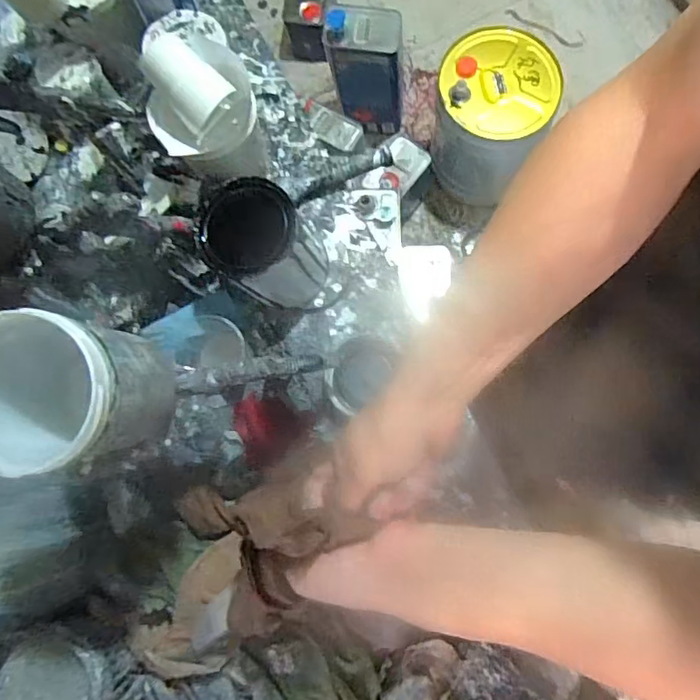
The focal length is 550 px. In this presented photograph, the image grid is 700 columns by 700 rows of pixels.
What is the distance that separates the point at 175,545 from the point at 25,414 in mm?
266

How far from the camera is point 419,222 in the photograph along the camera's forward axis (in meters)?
1.399

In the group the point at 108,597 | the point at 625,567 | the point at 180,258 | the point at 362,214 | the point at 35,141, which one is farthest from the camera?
the point at 362,214

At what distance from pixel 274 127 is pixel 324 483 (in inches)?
20.20

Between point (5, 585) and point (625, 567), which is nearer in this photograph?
point (625, 567)

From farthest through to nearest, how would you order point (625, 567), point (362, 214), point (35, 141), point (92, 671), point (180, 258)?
point (362, 214)
point (35, 141)
point (180, 258)
point (92, 671)
point (625, 567)

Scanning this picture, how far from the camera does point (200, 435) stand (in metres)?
0.655

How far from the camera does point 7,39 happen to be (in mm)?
726

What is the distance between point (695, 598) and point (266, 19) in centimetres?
178.1

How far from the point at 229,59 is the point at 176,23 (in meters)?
0.130

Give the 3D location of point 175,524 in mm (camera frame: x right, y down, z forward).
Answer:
(-180, 183, 604)

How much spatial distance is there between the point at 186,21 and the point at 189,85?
14.0 centimetres

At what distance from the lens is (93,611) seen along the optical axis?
566 millimetres

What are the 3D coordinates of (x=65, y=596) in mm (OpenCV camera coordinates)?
(-266, 234, 557)

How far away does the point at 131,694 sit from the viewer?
1.786ft

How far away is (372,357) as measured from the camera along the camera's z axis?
25.56 inches

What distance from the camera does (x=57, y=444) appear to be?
0.400 meters

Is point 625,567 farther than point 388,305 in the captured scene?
No

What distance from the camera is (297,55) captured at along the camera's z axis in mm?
1542

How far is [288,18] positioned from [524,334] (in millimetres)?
1433

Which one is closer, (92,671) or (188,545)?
(92,671)

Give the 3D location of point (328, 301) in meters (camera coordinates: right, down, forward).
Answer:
(-0.022, -0.060, 0.675)

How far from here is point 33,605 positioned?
0.520 m
